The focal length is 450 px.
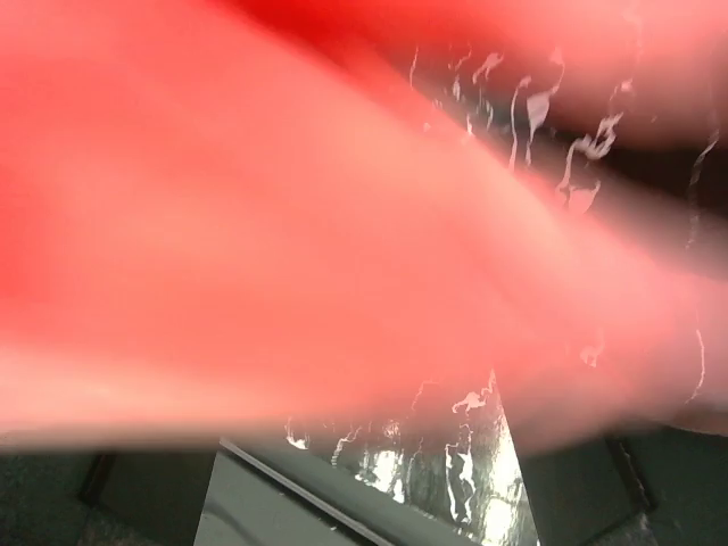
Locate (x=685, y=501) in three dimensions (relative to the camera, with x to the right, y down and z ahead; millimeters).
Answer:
(44, 31, 61)

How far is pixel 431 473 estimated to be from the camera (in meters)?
0.278

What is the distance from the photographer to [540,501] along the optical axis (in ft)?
0.358

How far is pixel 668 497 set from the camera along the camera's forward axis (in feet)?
0.208

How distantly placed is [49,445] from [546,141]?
0.854ft

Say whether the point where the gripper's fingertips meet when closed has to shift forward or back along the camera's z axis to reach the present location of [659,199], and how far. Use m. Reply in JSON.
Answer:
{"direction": "forward", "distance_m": 0.063}

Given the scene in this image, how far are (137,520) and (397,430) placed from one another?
0.757 feet

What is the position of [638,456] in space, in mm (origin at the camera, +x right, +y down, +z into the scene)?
(42, 28, 69)

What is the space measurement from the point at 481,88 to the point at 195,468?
268 mm

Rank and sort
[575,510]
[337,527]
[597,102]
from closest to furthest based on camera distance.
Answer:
[575,510]
[597,102]
[337,527]

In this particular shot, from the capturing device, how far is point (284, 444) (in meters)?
0.377

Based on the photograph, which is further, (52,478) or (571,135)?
(571,135)

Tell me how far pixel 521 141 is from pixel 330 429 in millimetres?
242

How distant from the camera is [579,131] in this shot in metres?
0.241

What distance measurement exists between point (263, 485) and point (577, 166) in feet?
1.132

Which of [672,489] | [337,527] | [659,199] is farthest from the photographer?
[337,527]

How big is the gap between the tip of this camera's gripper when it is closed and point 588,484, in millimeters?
81

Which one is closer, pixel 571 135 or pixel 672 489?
pixel 672 489

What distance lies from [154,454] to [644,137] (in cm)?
24.7

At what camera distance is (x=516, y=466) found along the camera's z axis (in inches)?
9.58

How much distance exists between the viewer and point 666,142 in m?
0.213

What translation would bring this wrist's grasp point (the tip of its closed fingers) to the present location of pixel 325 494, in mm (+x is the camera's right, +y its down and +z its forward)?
(-31, 148, 193)

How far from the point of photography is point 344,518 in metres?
0.324

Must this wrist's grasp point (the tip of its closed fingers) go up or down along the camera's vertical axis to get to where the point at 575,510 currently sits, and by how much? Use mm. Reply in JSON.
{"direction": "down", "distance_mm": 29}

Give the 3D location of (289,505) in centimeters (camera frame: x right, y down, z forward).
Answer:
(-6.4, 18.4, 35.7)

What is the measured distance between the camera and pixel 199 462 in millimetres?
115
